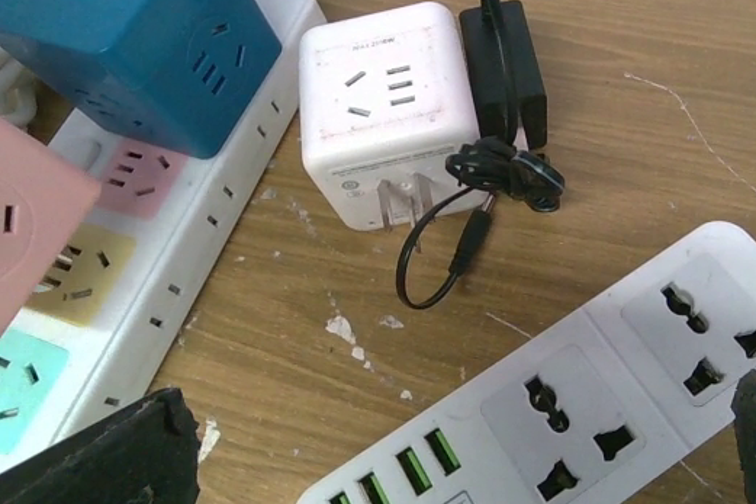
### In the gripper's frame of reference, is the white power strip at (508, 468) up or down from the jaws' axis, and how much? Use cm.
5.5 down

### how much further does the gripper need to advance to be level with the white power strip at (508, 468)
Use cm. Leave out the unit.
3.7

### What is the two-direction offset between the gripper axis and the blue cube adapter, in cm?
10.0 left, 5.6 up

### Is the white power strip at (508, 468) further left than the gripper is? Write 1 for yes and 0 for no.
0

